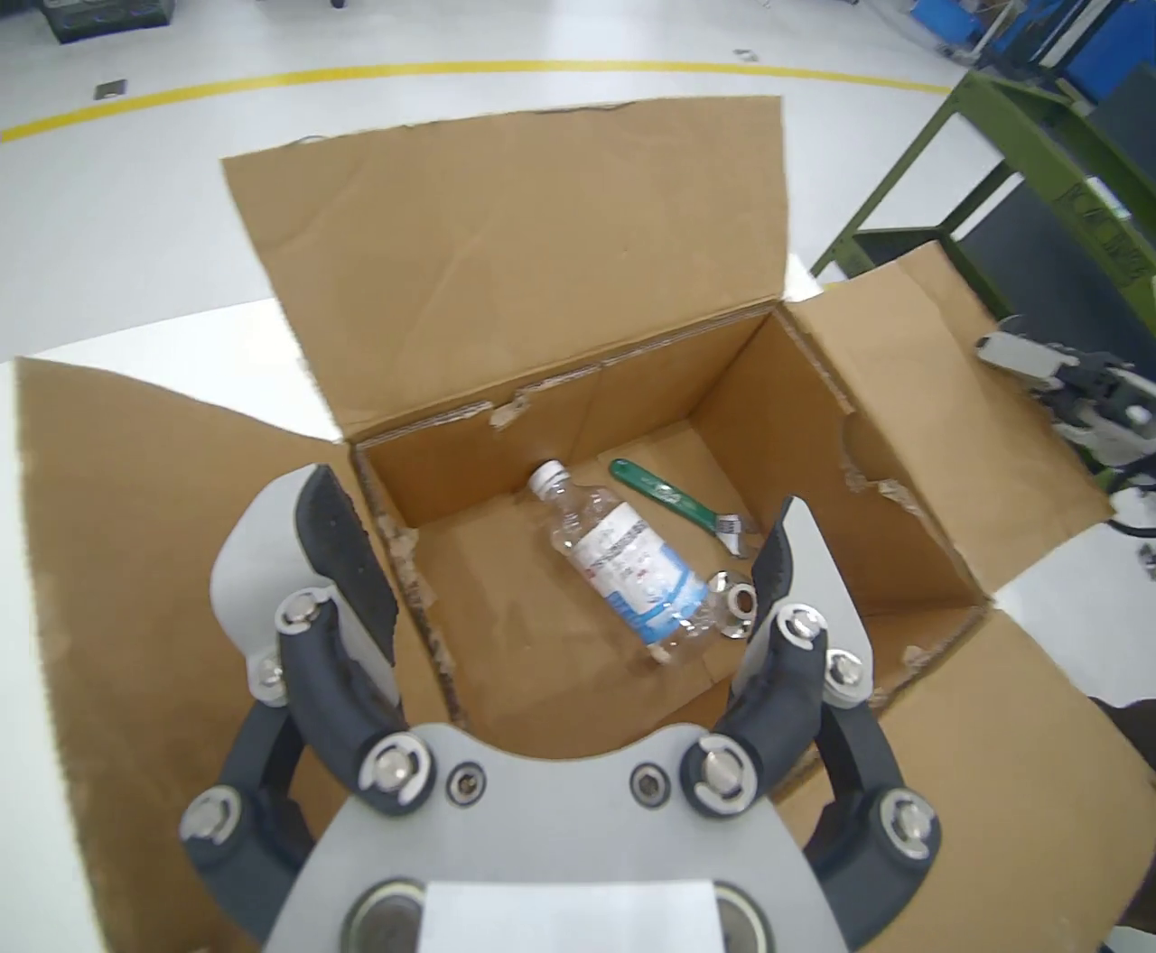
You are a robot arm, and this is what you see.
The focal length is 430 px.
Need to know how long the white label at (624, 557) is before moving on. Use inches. around 3.4 in
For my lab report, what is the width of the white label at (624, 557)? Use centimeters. around 5.8 cm
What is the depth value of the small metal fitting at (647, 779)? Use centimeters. around 5.9 cm
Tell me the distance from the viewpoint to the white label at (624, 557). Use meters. around 0.301 m
